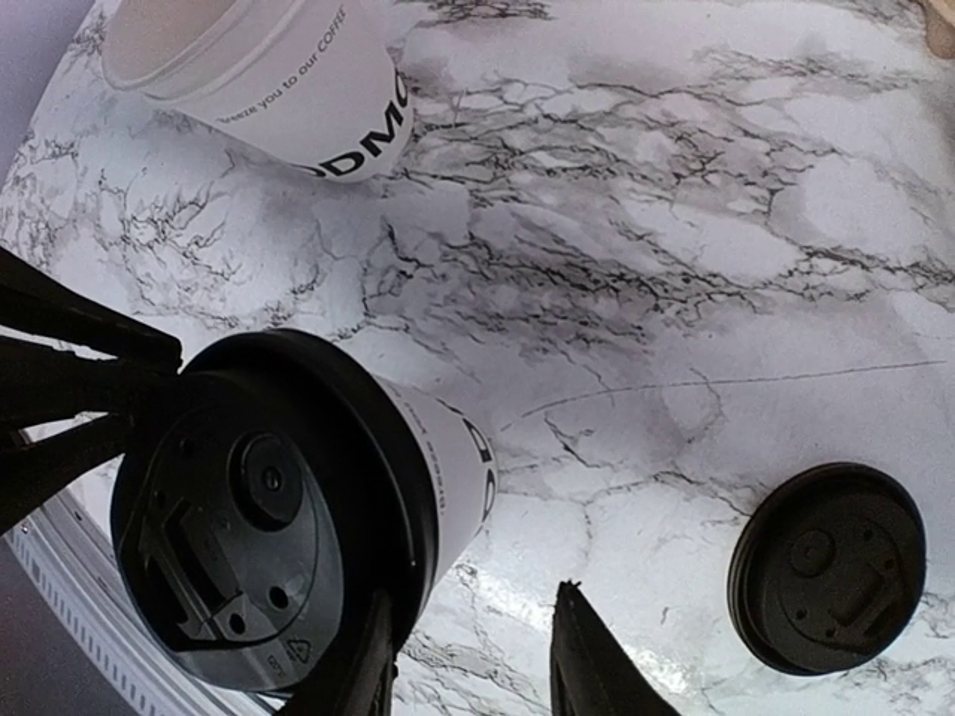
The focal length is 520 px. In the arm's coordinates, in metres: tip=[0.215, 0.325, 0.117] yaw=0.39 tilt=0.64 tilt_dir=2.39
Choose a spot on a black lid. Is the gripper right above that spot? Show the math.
Black lid: at (827, 570)
Where the gripper would land: (549, 515)
Error right in the image ≈ 0.108 m
Error up in the image ≈ -0.023 m
Image right, in the arm's axes = (cos(yaw), sin(yaw)) = (cos(0.39), sin(0.39)) = (0.925, 0.380)
Image up, in the arm's axes = (-sin(yaw), cos(yaw)) = (-0.380, 0.925)
Move = error right × image right + error up × image up = 0.108 × (0.925, 0.380) + (-0.023) × (-0.380, 0.925) = (0.109, 0.020) m
Target = tip + move = (0.215, 0.325) + (0.109, 0.020) = (0.324, 0.345) m
Length of the move = √(0.109² + 0.020²) = 0.111 m
Lined up (within 0.02 m)? 0.111 ≥ 0.02, so no
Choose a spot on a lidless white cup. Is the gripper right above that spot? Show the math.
Lidless white cup: at (296, 78)
Where the gripper would land: (549, 515)
Error right in the image ≈ -0.064 m
Error up in the image ≈ 0.149 m
Image right, in the arm's axes = (cos(yaw), sin(yaw)) = (cos(0.39), sin(0.39)) = (0.925, 0.380)
Image up, in the arm's axes = (-sin(yaw), cos(yaw)) = (-0.380, 0.925)
Move = error right × image right + error up × image up = -0.064 × (0.925, 0.380) + 0.149 × (-0.380, 0.925) = (-0.116, 0.114) m
Target = tip + move = (0.215, 0.325) + (-0.116, 0.114) = (0.099, 0.439) m
Length of the move = √((-0.116)² + 0.114²) = 0.163 m
Lined up (within 0.02 m)? 0.163 ≥ 0.02, so no
